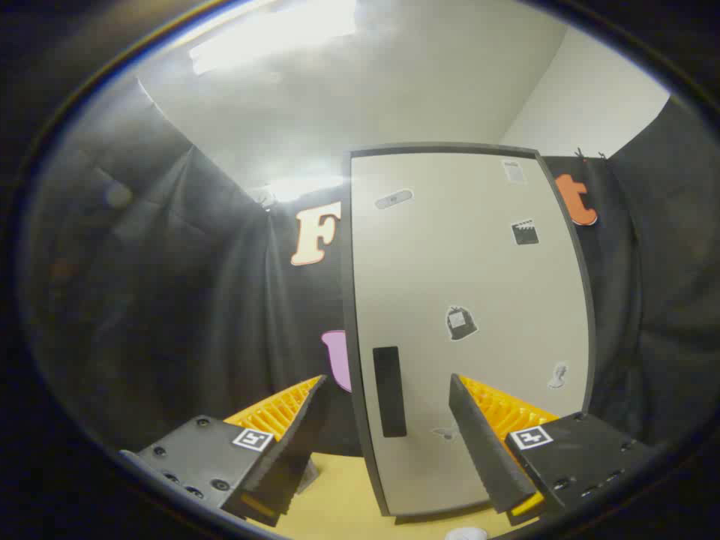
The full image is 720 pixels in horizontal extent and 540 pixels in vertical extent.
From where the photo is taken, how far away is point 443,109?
4.396 feet

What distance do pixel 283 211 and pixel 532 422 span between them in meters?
1.298

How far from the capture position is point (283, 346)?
97.0 centimetres

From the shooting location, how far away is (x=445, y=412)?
0.245 meters

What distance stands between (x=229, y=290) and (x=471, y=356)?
873 millimetres

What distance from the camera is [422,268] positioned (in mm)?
308

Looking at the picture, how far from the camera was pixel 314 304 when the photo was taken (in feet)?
3.202

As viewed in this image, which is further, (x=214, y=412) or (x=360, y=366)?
(x=214, y=412)

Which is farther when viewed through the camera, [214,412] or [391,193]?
[214,412]

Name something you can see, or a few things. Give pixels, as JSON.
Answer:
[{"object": "counter", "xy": [338, 495]}]

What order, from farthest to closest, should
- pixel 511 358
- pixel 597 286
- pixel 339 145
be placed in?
pixel 339 145
pixel 597 286
pixel 511 358

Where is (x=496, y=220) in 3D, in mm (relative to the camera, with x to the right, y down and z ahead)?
(195, -85, 311)

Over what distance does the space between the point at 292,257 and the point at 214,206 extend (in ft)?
1.442

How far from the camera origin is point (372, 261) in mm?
321

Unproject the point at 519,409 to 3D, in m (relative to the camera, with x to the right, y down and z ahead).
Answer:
(0.069, 0.072, 0.076)

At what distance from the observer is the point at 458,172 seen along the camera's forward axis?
0.348 m

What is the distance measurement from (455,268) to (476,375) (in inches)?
6.39

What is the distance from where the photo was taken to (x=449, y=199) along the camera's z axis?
1.091ft
